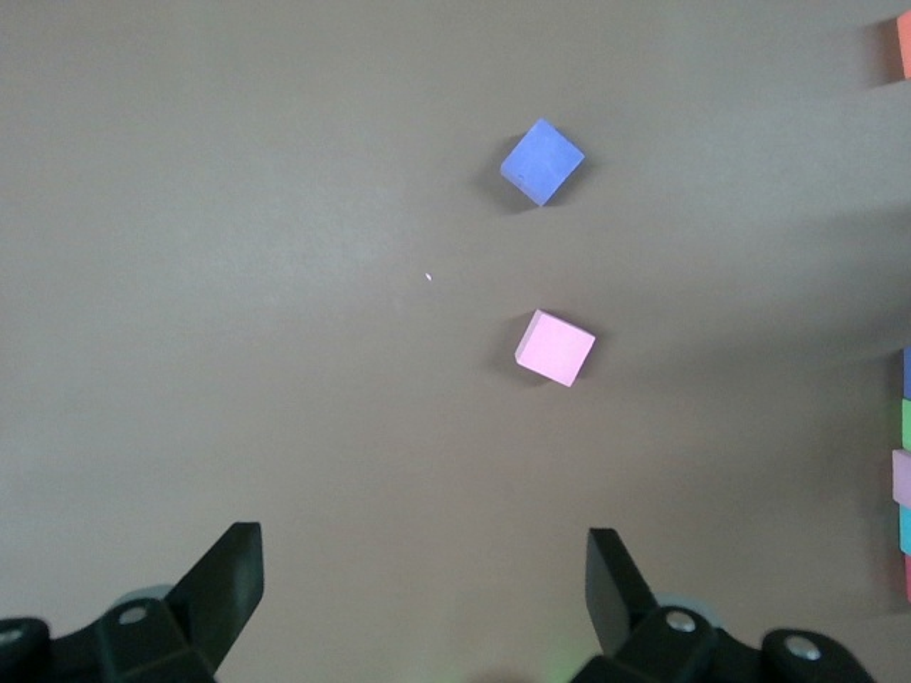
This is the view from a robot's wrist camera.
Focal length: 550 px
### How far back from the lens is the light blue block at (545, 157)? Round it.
55 centimeters.

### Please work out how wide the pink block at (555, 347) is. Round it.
7 centimeters.

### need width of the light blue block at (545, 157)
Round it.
6 centimeters.

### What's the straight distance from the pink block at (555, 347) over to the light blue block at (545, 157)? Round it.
19 centimeters.

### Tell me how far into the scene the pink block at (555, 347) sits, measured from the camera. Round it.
58 centimeters.

